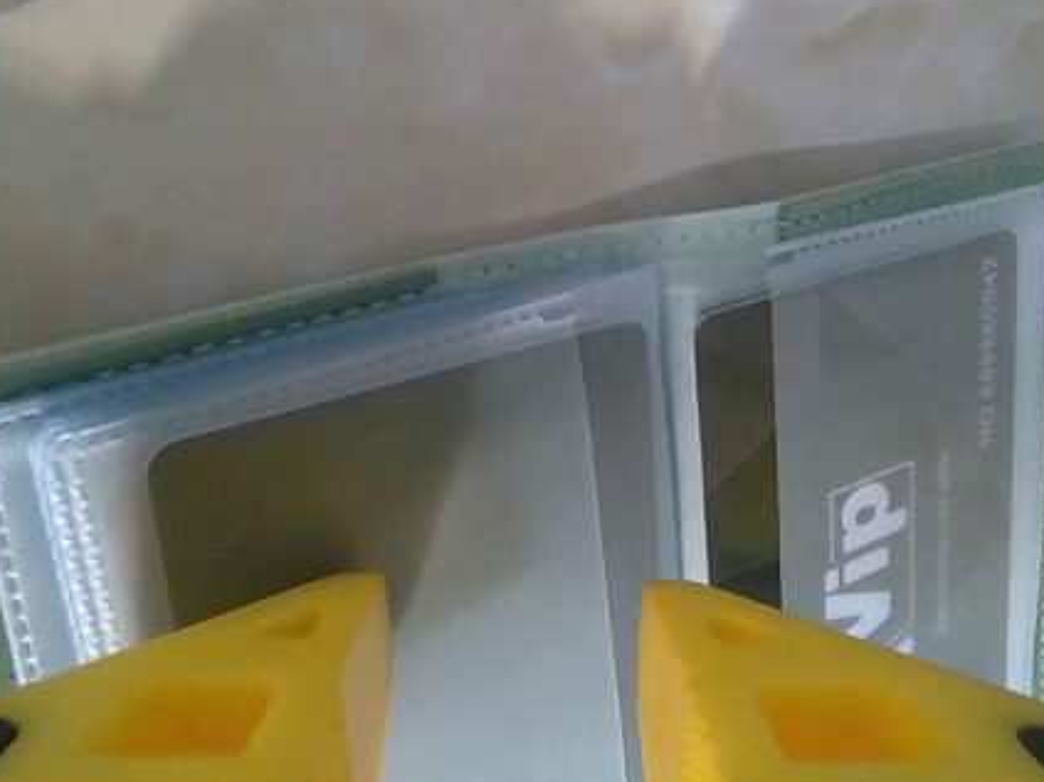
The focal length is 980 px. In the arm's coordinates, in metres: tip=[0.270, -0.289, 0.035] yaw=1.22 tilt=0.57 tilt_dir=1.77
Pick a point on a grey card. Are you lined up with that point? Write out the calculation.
Grey card: at (894, 351)
Where the gripper would land: (482, 594)
Offset right in the image: about 0.058 m
Offset up in the image: about 0.019 m
Image right, in the arm's axes = (cos(yaw), sin(yaw)) = (cos(1.22), sin(1.22)) = (0.344, 0.939)
Image up, in the arm's axes = (-sin(yaw), cos(yaw)) = (-0.939, 0.344)
Move = offset right * image right + offset up * image up = 0.058 * (0.344, 0.939) + 0.019 * (-0.939, 0.344) = (0.002, 0.061) m
Goal = tip + move = (0.270, -0.289) + (0.002, 0.061) = (0.272, -0.228) m
Distance to move = sqrt(0.002^2 + 0.061^2) = 0.061 m
Lined up (within 0.02 m)? 0.061 >= 0.02, so no
